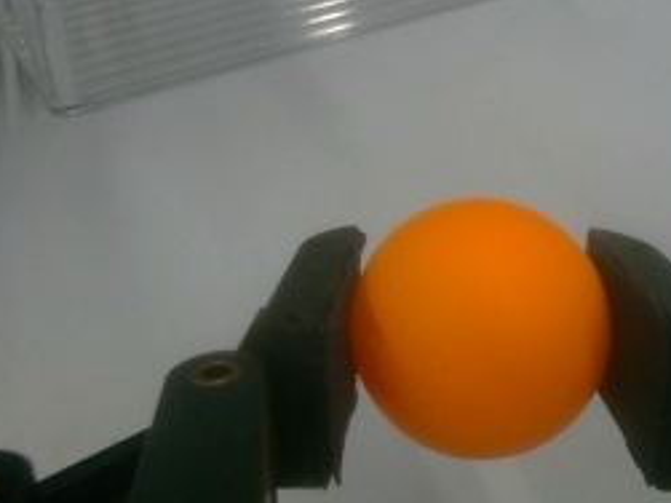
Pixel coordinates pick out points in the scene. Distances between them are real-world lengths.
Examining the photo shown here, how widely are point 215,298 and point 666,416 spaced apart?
155 mm

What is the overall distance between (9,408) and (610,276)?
17.7 centimetres

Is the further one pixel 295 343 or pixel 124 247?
pixel 124 247

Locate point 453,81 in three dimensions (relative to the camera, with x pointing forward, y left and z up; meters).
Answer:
(0.247, -0.051, 0.074)

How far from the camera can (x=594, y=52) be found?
25.1 cm

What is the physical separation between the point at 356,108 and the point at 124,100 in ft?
0.323

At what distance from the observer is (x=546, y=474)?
6.18 inches

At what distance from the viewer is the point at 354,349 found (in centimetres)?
8.4

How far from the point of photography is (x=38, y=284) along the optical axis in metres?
0.210

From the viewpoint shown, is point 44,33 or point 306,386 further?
point 44,33

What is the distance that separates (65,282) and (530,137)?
0.584 ft

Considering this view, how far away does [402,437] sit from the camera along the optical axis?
0.550 feet

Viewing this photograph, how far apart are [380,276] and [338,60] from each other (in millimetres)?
200

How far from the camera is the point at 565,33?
0.851 feet

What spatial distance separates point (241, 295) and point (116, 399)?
0.047m

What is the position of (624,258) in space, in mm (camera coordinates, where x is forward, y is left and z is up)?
(80, -42, -1)

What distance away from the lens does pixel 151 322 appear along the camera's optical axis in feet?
0.647

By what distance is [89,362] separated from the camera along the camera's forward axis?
0.629ft

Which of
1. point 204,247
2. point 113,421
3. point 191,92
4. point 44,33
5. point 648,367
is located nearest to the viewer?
point 648,367

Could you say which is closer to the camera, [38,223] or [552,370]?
[552,370]

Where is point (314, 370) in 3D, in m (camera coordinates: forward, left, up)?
(0.071, 0.002, -0.014)

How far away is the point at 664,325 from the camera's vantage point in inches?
2.63

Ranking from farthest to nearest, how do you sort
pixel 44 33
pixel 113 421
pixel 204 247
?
pixel 44 33, pixel 204 247, pixel 113 421
